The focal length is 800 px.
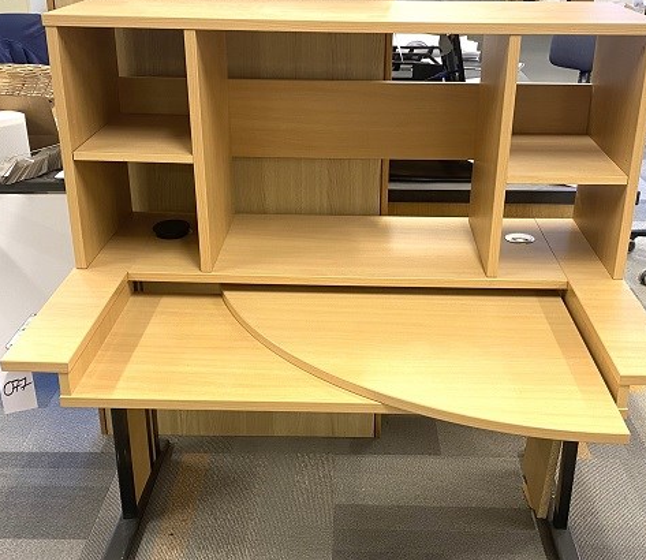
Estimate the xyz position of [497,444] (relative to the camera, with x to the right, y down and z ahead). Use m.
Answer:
(0.50, 0.47, 2.28)

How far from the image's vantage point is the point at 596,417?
1316 millimetres

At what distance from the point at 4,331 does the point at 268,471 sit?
35.2 inches

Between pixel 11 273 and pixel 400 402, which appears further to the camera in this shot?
pixel 11 273

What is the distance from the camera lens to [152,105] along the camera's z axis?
74.0 inches

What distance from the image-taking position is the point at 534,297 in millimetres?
1729

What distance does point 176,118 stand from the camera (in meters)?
1.84

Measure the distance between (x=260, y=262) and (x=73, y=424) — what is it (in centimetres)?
99

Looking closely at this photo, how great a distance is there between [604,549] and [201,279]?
1147 millimetres

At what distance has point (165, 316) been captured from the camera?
5.60 feet

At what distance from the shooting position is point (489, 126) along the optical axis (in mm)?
1648

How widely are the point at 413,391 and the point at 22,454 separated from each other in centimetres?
133

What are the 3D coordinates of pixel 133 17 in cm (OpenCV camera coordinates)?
(-34, -47, 146)

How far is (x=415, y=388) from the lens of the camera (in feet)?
4.58

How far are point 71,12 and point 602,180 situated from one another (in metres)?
1.05

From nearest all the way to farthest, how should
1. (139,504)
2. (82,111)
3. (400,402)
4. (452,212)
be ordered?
1. (400,402)
2. (82,111)
3. (139,504)
4. (452,212)

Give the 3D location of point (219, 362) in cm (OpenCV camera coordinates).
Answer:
(-20, 16, 153)

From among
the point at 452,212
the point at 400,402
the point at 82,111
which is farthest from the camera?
the point at 452,212

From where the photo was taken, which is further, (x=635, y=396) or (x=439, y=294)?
(x=635, y=396)

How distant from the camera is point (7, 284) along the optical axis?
232cm

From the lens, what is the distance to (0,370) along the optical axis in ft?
4.89

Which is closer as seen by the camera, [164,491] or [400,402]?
[400,402]

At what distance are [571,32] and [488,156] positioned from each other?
1.04 feet
